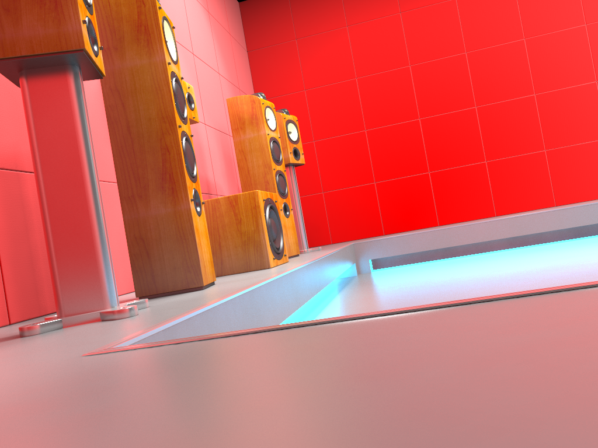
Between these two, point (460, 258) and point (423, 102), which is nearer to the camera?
point (460, 258)

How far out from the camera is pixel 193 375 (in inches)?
20.0

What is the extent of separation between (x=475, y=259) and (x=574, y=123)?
178 cm

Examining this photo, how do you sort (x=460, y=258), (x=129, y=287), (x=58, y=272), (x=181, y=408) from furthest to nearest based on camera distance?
1. (x=460, y=258)
2. (x=129, y=287)
3. (x=58, y=272)
4. (x=181, y=408)

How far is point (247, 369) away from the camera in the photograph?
1.62 ft

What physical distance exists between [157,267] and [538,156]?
389 centimetres

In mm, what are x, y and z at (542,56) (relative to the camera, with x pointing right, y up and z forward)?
(2128, 1466, 4521)

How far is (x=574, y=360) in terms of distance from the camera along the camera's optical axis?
0.35 metres

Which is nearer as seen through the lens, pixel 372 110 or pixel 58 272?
pixel 58 272

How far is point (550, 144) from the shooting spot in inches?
178

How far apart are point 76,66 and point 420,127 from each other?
3.86 meters

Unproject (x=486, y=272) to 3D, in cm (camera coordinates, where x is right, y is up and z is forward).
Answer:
(103, -27, 285)

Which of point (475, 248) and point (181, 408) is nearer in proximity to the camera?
point (181, 408)

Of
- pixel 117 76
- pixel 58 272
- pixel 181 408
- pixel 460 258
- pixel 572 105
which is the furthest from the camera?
pixel 572 105

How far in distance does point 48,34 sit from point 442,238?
325 centimetres

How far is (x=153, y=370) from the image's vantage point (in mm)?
561

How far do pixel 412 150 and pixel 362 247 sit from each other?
1.23m

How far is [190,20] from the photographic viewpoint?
3.66 meters

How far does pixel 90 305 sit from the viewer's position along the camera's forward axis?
4.15 feet

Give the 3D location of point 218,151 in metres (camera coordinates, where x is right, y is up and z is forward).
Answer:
(-0.58, 0.52, 3.76)

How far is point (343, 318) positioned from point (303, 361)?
19cm

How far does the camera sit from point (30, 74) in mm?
1272

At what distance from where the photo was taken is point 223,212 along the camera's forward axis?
2.37m
